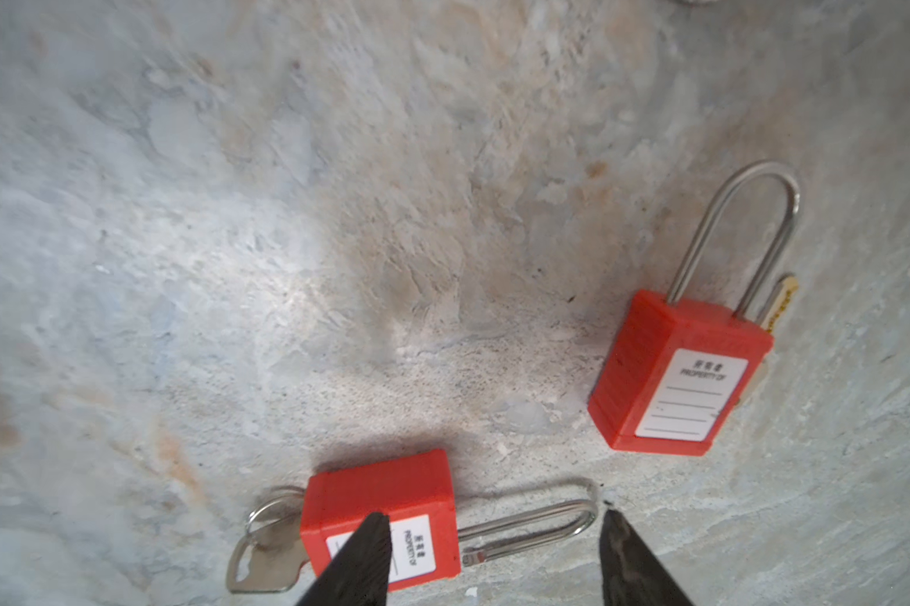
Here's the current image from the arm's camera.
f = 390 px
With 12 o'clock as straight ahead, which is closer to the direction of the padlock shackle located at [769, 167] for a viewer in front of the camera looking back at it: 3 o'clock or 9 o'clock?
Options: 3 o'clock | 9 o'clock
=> 9 o'clock
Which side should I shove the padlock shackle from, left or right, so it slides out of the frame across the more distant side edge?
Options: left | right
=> right
